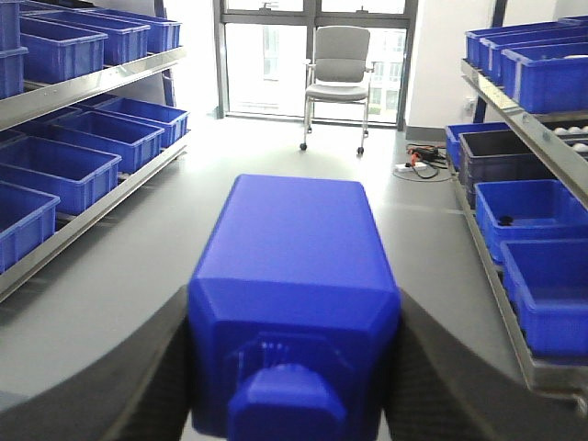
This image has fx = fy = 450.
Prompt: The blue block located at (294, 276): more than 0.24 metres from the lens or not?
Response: no

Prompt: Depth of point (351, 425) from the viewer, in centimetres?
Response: Close to 9.2 centimetres.

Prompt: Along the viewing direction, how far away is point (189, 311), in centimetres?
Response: About 9.9 centimetres.

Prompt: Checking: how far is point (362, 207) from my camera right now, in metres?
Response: The camera is 0.181 metres from point (362, 207).

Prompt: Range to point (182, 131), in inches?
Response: The camera is 115.3 inches from point (182, 131).

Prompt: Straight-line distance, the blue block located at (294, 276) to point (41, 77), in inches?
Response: Around 75.0 inches.

